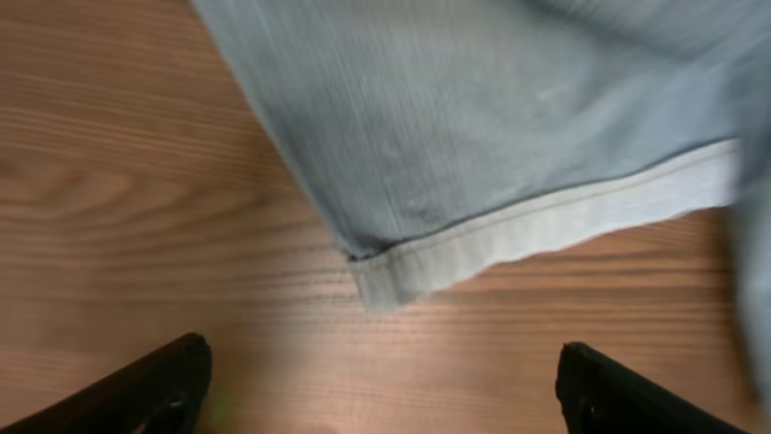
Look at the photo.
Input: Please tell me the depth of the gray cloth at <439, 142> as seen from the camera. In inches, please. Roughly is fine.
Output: Roughly 7 inches.
